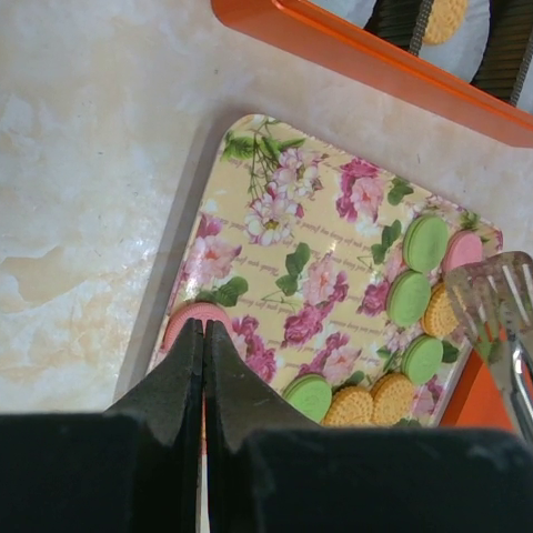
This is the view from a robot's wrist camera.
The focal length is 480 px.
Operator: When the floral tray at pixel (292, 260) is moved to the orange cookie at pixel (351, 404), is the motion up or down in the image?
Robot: down
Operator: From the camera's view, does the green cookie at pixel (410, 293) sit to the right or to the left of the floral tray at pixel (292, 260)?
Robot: right
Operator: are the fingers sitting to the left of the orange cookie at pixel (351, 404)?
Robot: Yes
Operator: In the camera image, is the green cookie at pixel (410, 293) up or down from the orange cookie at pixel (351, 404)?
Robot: up
